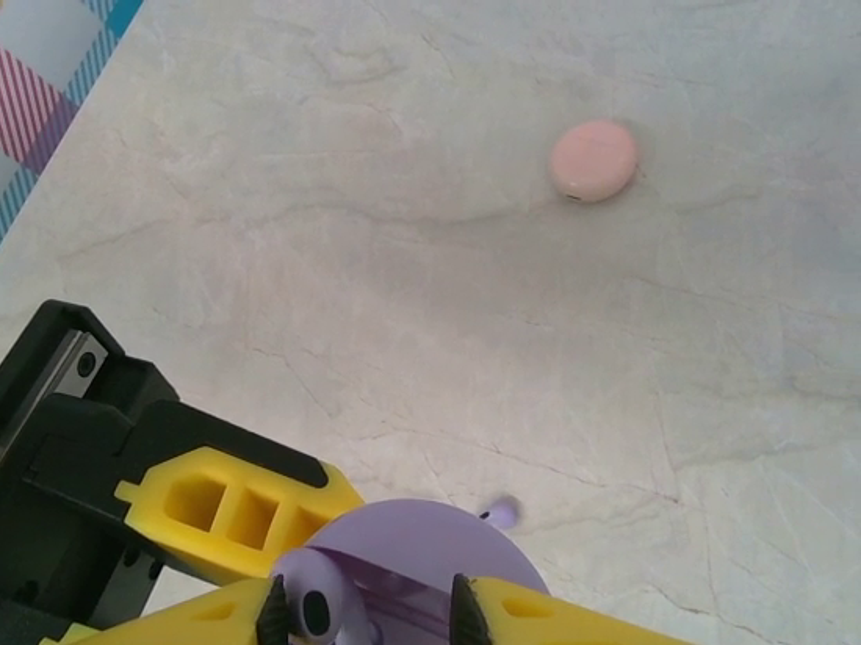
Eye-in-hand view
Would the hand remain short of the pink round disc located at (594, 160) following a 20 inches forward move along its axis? no
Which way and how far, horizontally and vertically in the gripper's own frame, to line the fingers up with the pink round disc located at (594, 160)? The gripper should go 136 millimetres to the right and 28 millimetres up.
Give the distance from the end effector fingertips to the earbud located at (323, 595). Approximately 9 millimetres.
